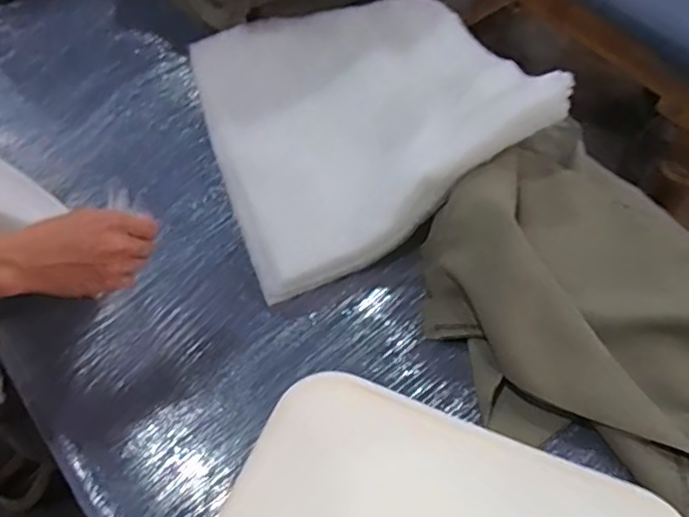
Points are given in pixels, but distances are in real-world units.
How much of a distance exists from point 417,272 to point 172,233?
38.1 cm

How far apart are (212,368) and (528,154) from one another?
594 mm

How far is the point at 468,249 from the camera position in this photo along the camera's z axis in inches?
30.88

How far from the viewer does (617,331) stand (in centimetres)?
80.0

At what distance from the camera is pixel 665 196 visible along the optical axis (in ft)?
4.028

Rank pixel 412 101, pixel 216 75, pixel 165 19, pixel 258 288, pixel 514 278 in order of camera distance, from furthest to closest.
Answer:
pixel 165 19 → pixel 216 75 → pixel 412 101 → pixel 258 288 → pixel 514 278

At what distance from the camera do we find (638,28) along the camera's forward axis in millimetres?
1031

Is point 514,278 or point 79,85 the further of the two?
point 79,85

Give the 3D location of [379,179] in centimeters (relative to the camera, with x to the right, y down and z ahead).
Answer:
(5.0, -10.9, 83.5)

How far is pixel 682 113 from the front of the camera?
103.1cm

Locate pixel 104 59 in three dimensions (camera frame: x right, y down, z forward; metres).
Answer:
(-0.441, -0.366, 1.131)

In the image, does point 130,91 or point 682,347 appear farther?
point 130,91

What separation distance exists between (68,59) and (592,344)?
3.384ft

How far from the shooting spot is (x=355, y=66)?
105.8 centimetres

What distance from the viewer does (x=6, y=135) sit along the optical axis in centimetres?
104.9

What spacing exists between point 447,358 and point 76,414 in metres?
0.492

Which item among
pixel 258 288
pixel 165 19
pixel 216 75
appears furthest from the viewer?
pixel 165 19

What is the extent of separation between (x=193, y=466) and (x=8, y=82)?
0.808 meters

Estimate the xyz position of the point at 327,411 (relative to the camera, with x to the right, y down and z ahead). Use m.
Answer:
(-0.019, 0.167, 0.635)

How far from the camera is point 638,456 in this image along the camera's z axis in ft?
2.260

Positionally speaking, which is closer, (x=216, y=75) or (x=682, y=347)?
(x=682, y=347)

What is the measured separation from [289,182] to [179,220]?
0.612ft

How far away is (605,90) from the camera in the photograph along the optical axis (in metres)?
1.782
